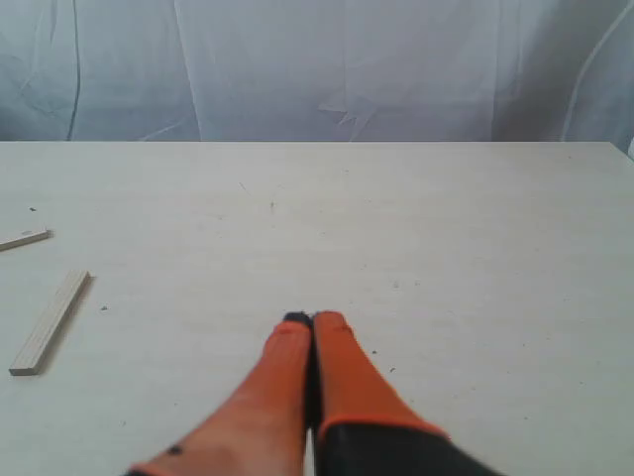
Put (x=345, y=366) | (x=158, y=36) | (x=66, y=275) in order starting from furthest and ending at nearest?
(x=158, y=36)
(x=66, y=275)
(x=345, y=366)

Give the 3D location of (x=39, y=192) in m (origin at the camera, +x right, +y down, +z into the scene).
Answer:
(-0.324, -0.030, 0.578)

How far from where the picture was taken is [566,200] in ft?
1.768

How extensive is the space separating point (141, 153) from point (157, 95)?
17.5 cm

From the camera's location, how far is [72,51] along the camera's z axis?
0.780 m

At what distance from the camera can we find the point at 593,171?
1.963ft

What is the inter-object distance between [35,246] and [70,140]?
17.80 inches

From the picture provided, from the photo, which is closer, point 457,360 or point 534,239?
point 457,360

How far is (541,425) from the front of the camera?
11.94 inches

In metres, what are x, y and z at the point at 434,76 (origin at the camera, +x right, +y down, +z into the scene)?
(0.178, -0.212, 0.738)

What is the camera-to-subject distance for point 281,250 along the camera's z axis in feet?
1.541

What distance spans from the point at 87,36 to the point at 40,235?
16.24 inches

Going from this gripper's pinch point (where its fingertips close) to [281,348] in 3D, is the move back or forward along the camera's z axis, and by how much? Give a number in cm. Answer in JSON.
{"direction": "back", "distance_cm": 2.4}

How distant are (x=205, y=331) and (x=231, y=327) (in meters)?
0.020

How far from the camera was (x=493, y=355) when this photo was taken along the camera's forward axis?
1.155ft

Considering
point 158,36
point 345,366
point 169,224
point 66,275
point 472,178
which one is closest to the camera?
point 345,366

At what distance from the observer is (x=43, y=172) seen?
625mm

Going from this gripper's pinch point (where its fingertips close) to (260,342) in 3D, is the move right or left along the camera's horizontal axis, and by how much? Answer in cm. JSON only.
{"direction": "left", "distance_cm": 4.1}

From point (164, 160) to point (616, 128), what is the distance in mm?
667

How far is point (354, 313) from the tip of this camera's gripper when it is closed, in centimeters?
27.7

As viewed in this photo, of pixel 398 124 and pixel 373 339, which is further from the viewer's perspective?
pixel 398 124

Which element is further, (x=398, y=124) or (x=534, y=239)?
(x=398, y=124)

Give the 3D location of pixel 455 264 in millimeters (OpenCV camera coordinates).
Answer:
(127, 42, 445)

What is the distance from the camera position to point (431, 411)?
314mm

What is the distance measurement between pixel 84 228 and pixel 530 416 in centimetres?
43.7

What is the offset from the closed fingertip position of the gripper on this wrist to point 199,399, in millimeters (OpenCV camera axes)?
(-76, 88, 206)

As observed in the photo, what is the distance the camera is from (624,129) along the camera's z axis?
29.38 inches
